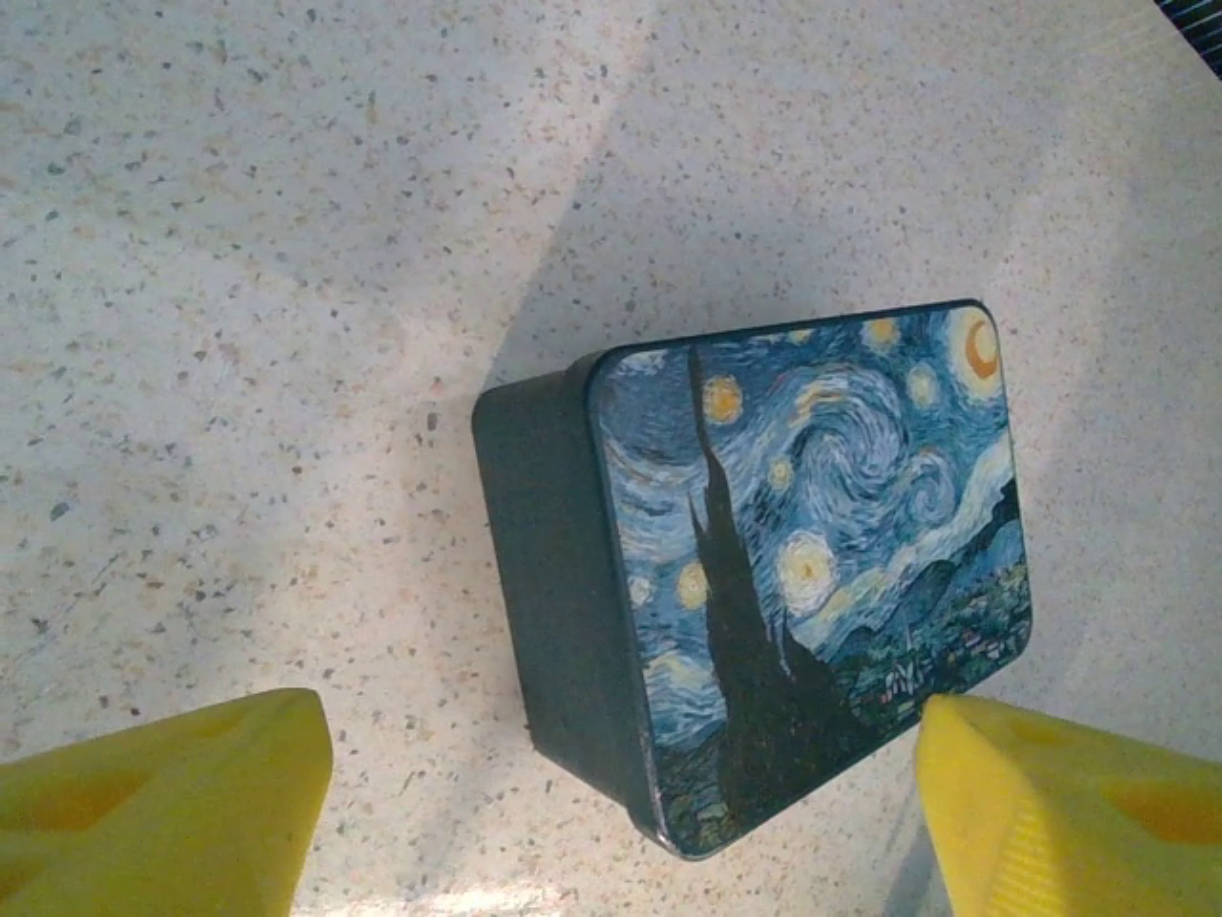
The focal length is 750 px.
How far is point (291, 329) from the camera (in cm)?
20.5
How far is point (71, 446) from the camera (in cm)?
17.7
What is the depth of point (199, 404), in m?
0.192
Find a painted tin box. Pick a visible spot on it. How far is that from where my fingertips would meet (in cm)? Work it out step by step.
Where the fingertips would meet: pixel (621, 730), depth ≈ 9.3 cm
Painted tin box: pixel (757, 533), depth ≈ 19.6 cm
Forward = object depth − fingertip depth = 19.6 − 9.3 = 10.3 cm
Right of the fingertips ≈ 3.7 cm
Down from the fingertips ≈ -1.4 cm
Straight-line distance = √(forward² + right² + down²) = √(10.3² + 3.7² + (-1.4)²) = 11.0 cm
